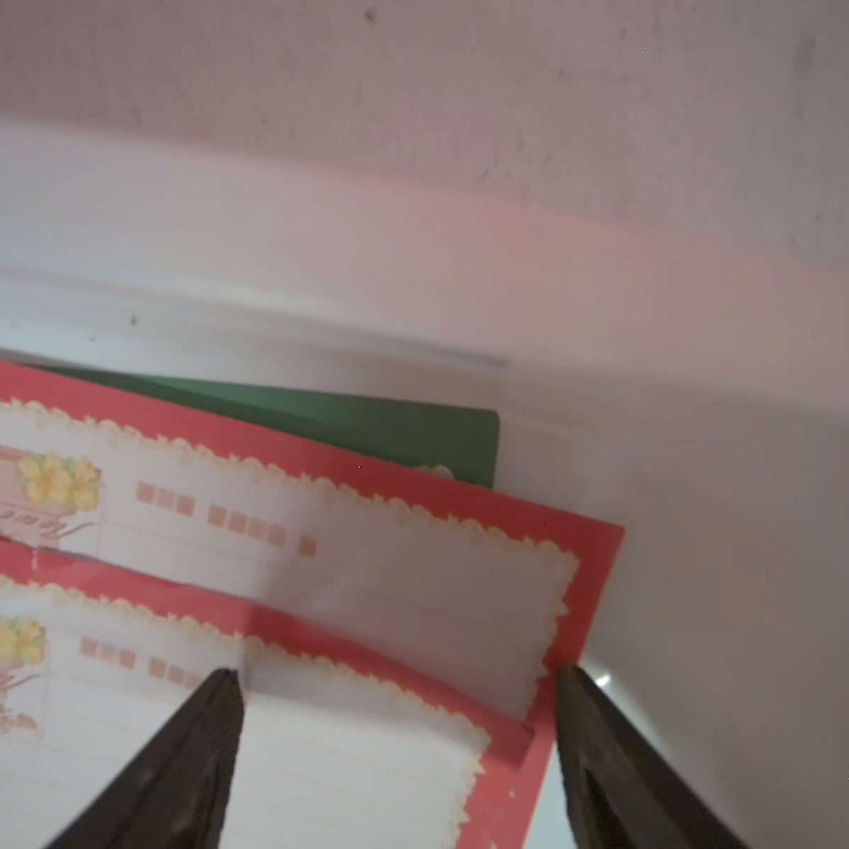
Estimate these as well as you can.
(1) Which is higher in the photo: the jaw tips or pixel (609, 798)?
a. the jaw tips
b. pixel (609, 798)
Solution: a
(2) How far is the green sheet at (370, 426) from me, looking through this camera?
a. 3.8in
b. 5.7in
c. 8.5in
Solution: a
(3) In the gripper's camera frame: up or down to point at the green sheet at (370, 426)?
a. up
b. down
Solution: a
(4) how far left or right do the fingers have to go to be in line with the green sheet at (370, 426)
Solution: Left 0.3in.
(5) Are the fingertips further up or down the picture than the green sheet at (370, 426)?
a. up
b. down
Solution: b
